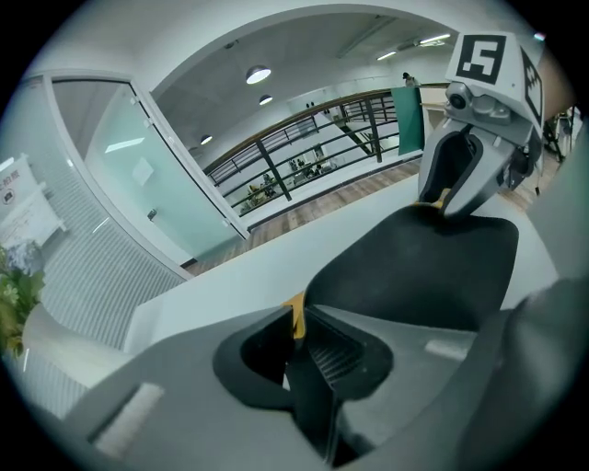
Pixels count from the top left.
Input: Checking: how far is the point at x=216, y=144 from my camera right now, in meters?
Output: Around 3.988 meters.
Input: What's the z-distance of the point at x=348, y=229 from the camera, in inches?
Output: Around 6.7 inches.
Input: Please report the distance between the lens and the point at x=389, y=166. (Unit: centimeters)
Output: Around 152.1 centimeters.
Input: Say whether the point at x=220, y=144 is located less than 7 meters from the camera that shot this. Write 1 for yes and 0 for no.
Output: 1
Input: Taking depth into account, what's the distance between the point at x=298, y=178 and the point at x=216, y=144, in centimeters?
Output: Around 421.7 centimeters.
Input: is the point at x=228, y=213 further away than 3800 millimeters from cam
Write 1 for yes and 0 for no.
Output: 0
